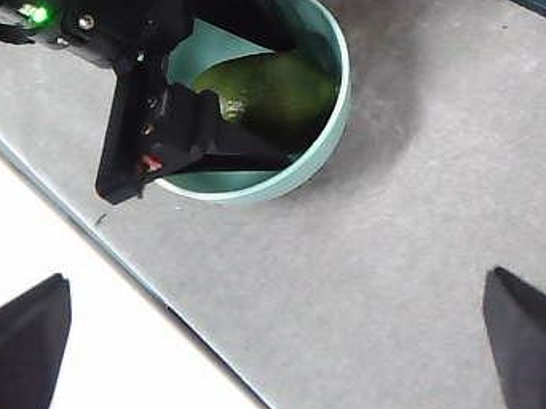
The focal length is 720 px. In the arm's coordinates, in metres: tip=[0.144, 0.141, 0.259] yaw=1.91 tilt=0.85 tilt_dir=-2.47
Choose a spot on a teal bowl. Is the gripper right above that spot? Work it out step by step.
Teal bowl: pixel (316, 31)
Where the gripper would land: (457, 387)
Error right in the image ≈ -0.046 m
Error up in the image ≈ 0.162 m
Image right, in the arm's axes = (cos(yaw), sin(yaw)) = (cos(1.91), sin(1.91)) = (-0.333, 0.943)
Image up, in the arm's axes = (-sin(yaw), cos(yaw)) = (-0.943, -0.333)
Move = error right * image right + error up * image up = -0.046 * (-0.333, 0.943) + 0.162 * (-0.943, -0.333) = (-0.137, -0.097) m
New position = tip + move = (0.144, 0.141) + (-0.137, -0.097) = (0.007, 0.044) m
Distance to move = sqrt((-0.137)^2 + (-0.097)^2) = 0.168 m
Lined up (within 0.02 m)? 0.168 >= 0.02, so no
